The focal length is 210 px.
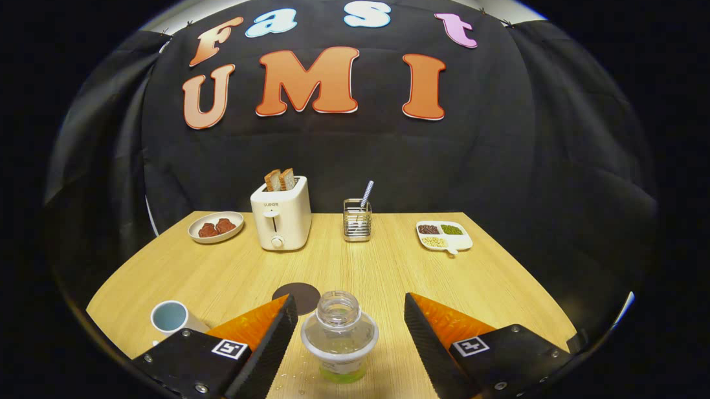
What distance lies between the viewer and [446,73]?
21.39 inches

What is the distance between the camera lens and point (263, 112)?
0.622 meters

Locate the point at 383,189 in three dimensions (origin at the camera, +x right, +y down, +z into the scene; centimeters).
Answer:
(9.5, -3.8, 70.2)

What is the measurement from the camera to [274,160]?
68.8cm

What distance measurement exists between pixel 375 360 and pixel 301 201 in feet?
1.318

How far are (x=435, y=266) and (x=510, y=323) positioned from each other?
22.4 cm

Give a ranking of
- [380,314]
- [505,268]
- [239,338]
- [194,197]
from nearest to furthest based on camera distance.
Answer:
[239,338]
[380,314]
[505,268]
[194,197]

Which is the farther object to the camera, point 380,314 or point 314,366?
point 380,314

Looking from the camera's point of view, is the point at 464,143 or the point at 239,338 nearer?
the point at 239,338

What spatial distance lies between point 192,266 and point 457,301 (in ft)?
1.958

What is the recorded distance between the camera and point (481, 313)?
264 mm

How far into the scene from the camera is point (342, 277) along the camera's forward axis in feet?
1.295

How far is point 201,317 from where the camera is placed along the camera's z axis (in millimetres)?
245

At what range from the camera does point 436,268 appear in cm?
41.0

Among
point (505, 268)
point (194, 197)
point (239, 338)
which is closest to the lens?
point (239, 338)

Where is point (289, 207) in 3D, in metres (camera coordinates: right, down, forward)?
(-0.141, 0.018, 0.442)

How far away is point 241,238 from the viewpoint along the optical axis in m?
0.544

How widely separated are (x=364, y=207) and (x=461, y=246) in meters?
0.284

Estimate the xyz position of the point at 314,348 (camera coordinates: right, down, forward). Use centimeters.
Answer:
(-3.1, 13.2, 12.3)

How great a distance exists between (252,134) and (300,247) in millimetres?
489

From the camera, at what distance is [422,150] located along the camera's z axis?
25.35 inches

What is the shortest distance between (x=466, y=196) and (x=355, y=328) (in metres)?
0.700

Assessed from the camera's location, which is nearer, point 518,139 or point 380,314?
point 380,314
